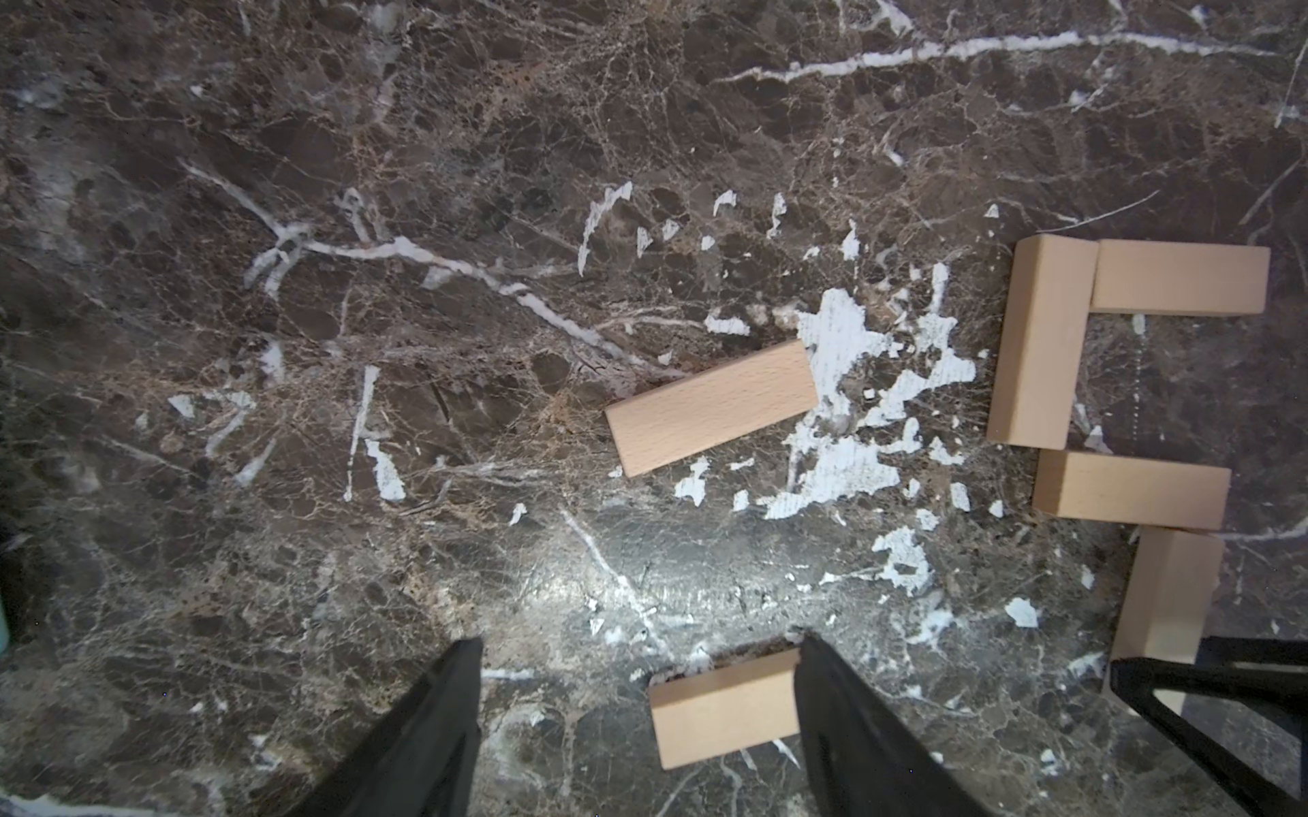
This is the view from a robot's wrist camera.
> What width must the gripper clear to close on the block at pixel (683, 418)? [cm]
roughly 2.9 cm
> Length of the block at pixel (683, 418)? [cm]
I'd say 8.9 cm.
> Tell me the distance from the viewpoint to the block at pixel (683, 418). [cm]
The camera is 19.4 cm from the block at pixel (683, 418).
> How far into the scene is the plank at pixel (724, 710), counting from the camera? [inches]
Approximately 8.2 in.
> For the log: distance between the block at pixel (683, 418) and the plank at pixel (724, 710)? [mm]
Just about 127 mm.
